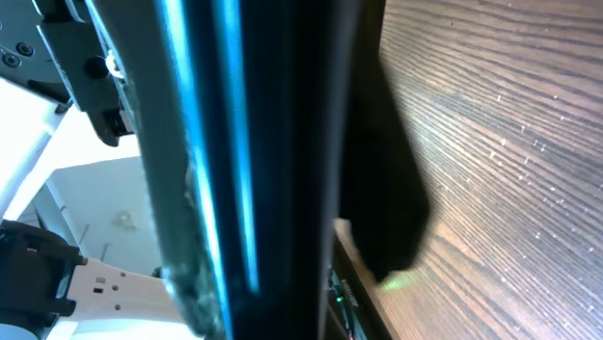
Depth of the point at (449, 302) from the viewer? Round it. 24 centimeters
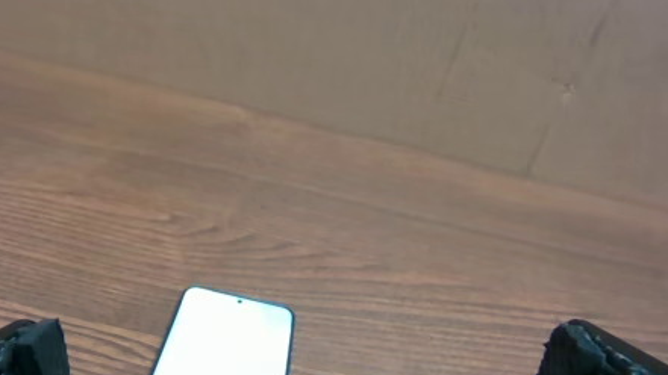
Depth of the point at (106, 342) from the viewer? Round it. 28 centimeters
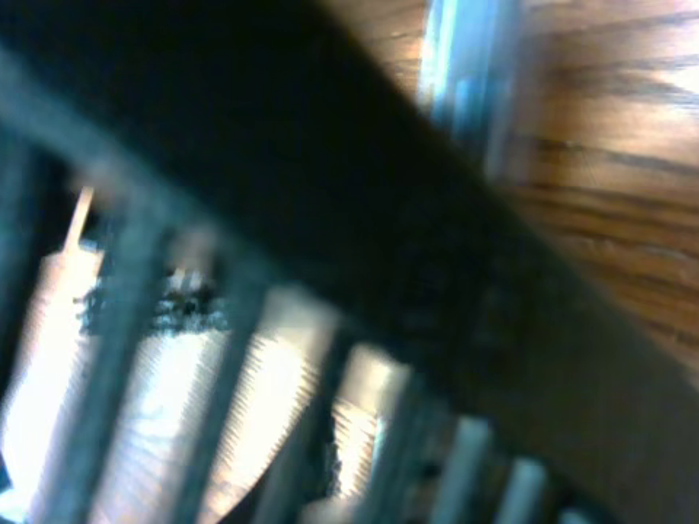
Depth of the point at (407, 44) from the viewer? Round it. 12 centimeters
